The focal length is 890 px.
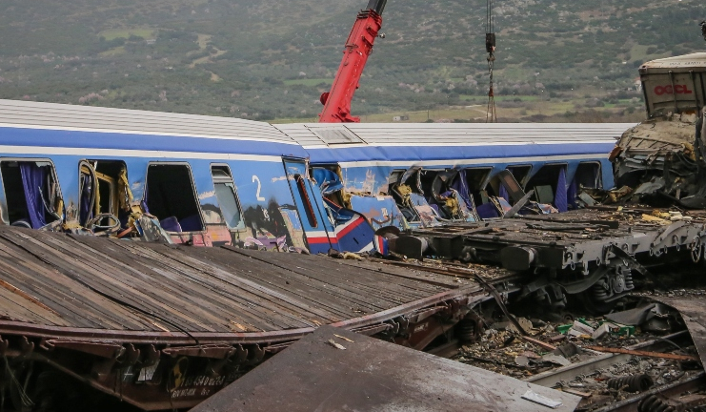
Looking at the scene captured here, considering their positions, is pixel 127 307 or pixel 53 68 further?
pixel 53 68

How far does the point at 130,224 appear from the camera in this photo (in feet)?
35.0

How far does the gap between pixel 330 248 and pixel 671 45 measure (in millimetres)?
47731

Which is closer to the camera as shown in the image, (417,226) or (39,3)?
(417,226)

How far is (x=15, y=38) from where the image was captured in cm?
6438

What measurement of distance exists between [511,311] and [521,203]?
504 centimetres

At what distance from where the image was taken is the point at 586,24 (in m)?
61.5

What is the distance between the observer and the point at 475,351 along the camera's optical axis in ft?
30.6

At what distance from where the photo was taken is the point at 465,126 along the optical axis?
17.3 meters

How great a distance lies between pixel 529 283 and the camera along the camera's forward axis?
10790 millimetres

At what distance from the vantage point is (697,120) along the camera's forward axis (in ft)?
47.4

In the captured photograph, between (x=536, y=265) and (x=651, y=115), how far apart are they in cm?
763

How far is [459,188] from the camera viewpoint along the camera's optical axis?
16.7m

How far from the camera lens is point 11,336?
4631 millimetres

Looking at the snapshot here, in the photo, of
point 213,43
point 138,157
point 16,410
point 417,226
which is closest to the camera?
point 16,410

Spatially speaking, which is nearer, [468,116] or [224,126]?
[224,126]

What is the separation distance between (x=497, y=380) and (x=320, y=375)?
1.20 meters

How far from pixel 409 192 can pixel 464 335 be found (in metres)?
6.03

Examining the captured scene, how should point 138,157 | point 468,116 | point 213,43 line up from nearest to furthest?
point 138,157, point 468,116, point 213,43

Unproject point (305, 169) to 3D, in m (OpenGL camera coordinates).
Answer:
(-0.73, 0.56, -13.60)

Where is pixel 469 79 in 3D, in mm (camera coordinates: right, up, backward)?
(7180, 7790, -54292)

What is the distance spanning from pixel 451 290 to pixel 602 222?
13.9 feet

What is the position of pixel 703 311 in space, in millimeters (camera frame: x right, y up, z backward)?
(3896, -1169, -9803)
